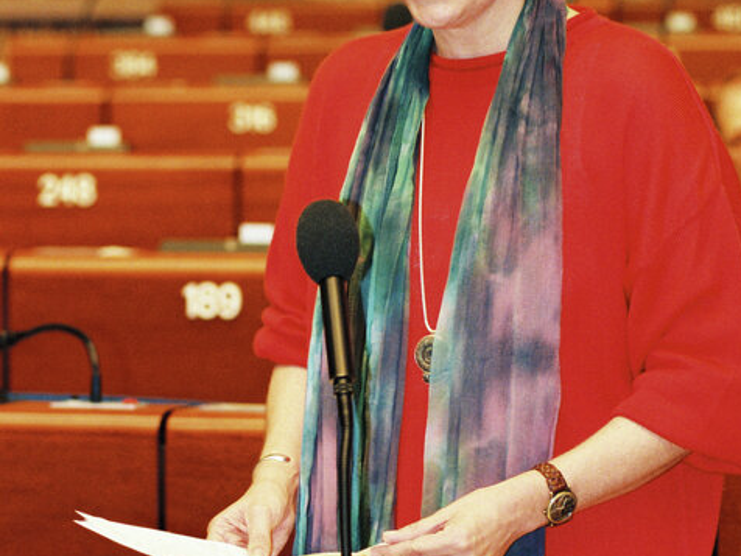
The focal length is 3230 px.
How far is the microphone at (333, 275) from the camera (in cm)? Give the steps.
Edges: (334, 201), (334, 388)
Physical span across the line of sight ≈ 14.1 cm
Span in the image = 388 - 201 = 187 px
Distance = focal length · physical span / span in the image = 3230 · 14.1 / 187 = 243.5 cm
